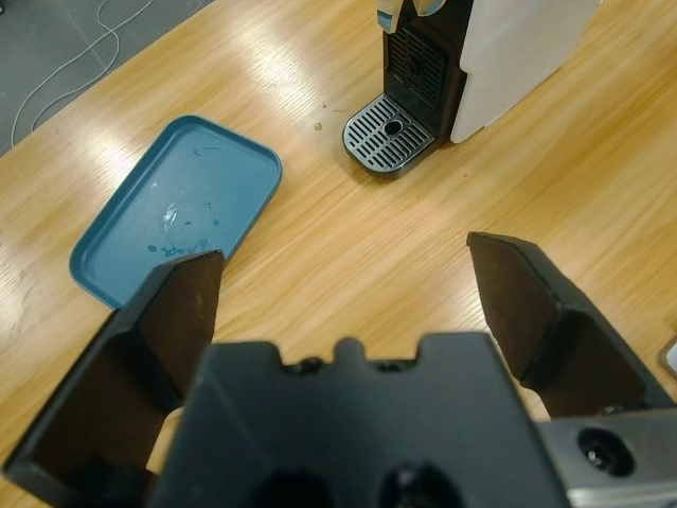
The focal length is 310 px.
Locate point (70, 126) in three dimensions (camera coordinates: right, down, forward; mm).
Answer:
(-364, -173, 440)

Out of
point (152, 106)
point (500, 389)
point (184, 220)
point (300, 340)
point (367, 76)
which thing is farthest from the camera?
point (152, 106)

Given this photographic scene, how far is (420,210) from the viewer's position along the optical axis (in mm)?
338

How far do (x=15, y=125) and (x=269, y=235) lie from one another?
2077 mm

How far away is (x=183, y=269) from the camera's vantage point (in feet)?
0.31

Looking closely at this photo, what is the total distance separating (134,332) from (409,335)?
0.26 meters

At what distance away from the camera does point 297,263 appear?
33.8 cm

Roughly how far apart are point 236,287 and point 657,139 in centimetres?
47.7

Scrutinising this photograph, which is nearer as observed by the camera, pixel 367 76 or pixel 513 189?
pixel 513 189

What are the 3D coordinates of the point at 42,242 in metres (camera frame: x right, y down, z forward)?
(-0.362, -0.014, 0.389)

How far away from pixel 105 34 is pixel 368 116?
2.08m

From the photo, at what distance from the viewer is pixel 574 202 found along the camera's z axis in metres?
0.32

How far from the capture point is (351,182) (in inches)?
14.14

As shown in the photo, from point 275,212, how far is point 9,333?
1.119 ft

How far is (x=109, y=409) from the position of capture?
0.07 metres

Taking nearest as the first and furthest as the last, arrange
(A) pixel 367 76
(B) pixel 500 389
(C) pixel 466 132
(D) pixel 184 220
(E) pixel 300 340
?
(B) pixel 500 389 < (E) pixel 300 340 < (C) pixel 466 132 < (D) pixel 184 220 < (A) pixel 367 76

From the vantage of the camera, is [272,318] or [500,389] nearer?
[500,389]

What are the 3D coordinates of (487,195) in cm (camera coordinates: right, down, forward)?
(15.8, -6.1, 33.2)

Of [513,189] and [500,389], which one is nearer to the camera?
[500,389]

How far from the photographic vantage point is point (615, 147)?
329 millimetres

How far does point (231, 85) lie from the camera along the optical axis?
1.395ft

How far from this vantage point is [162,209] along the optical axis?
0.38 meters

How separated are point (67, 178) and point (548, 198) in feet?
1.88
